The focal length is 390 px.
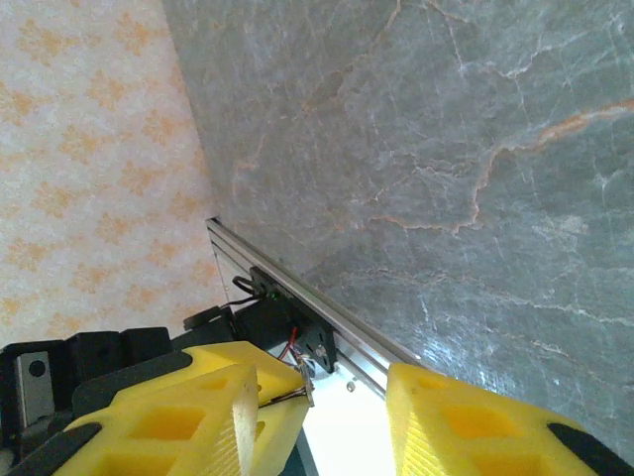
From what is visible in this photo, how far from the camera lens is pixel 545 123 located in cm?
15.9

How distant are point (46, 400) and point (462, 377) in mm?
234

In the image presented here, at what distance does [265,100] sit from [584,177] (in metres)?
0.281

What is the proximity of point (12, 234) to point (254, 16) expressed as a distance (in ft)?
1.715

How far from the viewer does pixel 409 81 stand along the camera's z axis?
212mm

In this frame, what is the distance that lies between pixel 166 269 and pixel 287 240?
1.302 feet

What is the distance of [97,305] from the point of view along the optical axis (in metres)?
0.683

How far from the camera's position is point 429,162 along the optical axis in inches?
8.68

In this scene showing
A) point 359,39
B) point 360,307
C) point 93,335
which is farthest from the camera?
point 360,307

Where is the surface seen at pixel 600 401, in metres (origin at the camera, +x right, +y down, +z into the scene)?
(0.132, 0.079, 0.182)

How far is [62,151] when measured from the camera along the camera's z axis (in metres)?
0.591

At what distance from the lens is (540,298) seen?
0.622 ft

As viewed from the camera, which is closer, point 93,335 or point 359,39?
point 93,335

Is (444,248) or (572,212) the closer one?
(572,212)

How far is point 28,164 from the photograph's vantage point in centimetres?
57.2

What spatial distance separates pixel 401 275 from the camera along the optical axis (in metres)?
0.280

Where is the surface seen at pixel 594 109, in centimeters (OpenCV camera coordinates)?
(10.2, -4.7, 14.3)

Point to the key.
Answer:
[309,389]
